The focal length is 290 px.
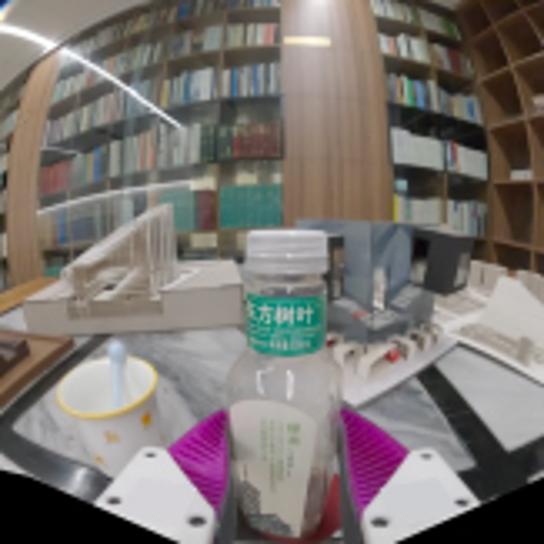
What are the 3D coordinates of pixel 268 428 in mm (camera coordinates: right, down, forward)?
(-2, 70, 118)

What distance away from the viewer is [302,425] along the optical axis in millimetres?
117

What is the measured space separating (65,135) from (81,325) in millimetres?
2463

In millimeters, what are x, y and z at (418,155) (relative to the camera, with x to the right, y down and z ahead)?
(1063, -889, 1836)

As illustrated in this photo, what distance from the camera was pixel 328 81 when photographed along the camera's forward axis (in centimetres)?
175.3

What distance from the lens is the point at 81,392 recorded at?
19.9 centimetres

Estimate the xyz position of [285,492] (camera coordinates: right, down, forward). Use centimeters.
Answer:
(0.6, 11.6, 12.2)

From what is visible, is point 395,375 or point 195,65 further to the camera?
point 195,65

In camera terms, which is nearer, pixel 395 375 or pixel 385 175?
pixel 395 375

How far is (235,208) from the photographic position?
197.1 cm

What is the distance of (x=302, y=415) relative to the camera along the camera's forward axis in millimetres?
116

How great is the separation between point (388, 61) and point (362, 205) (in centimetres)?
132.9

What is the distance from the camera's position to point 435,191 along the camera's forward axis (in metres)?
2.054

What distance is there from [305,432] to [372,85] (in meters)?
2.292

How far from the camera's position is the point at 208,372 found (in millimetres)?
402

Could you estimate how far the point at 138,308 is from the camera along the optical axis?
0.538m

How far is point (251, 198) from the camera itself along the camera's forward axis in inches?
77.15

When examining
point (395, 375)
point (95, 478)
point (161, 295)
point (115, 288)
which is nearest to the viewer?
point (95, 478)

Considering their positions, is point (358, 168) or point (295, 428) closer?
point (295, 428)

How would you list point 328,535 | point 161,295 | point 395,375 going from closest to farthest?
point 328,535, point 395,375, point 161,295

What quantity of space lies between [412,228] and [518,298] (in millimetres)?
335

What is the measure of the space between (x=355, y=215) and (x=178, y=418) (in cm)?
184.4

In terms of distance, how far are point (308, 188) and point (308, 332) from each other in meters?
1.887
